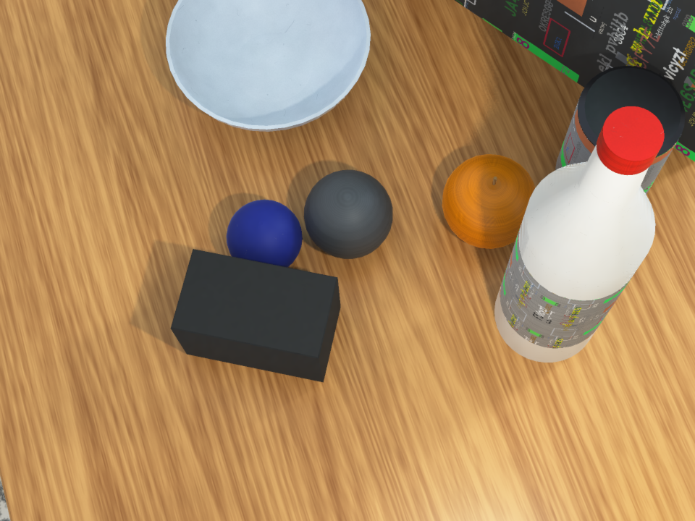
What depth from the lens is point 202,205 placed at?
85.8 centimetres

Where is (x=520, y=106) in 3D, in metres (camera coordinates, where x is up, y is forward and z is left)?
(0.124, 0.880, -0.139)

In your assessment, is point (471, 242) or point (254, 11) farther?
point (254, 11)

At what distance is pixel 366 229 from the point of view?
788 millimetres

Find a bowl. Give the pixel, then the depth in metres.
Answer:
(267,58), 0.897 metres

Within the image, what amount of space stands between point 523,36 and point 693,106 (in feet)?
0.51

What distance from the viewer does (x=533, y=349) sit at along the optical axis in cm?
78.3

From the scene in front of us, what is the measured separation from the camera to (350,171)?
31.64 inches

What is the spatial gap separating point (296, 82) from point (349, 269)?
0.17 metres

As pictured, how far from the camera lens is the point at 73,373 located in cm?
81.4

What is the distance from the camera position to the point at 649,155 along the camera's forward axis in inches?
21.00

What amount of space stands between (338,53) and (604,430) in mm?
363

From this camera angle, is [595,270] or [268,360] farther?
[268,360]

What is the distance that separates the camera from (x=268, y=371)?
0.81 metres

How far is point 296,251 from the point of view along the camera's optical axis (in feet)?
2.65

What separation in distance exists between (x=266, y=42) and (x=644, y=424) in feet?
1.40

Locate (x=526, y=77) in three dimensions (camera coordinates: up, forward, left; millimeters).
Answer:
(150, 889, -146)

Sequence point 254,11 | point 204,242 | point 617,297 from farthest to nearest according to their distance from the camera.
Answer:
point 254,11, point 204,242, point 617,297
